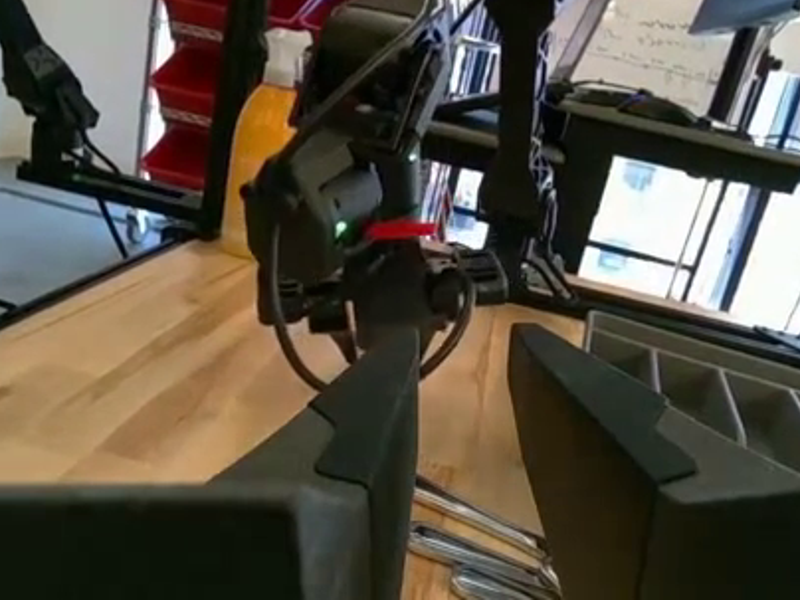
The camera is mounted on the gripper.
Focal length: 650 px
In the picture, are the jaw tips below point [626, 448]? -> No
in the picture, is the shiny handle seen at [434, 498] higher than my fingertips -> No
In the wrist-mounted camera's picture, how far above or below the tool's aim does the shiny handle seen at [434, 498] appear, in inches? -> Down 8.7 inches
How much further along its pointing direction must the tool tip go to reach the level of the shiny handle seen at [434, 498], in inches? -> 8.3 inches
